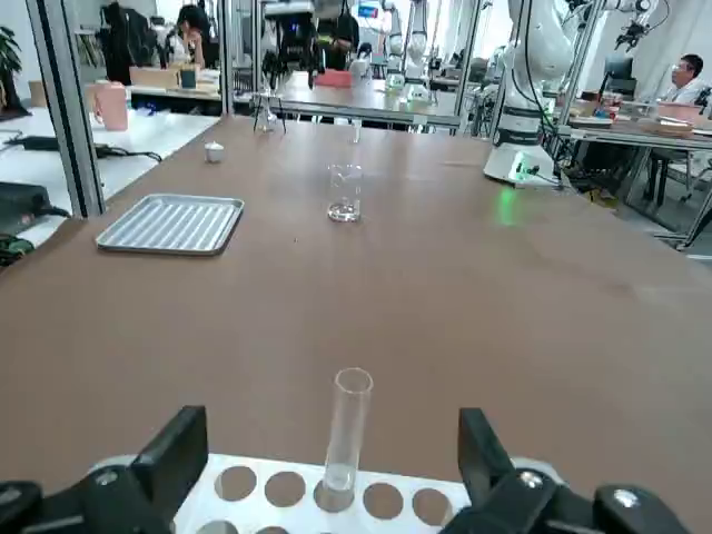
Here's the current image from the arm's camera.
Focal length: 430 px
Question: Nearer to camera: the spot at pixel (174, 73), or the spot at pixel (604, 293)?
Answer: The spot at pixel (604, 293).

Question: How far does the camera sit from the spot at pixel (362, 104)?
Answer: 262.1 cm.

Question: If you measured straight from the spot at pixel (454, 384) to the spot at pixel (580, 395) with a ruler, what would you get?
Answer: 14.4 cm.

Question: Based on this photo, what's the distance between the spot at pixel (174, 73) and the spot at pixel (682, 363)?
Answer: 275.6 cm.

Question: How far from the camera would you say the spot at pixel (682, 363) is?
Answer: 55.6 cm.

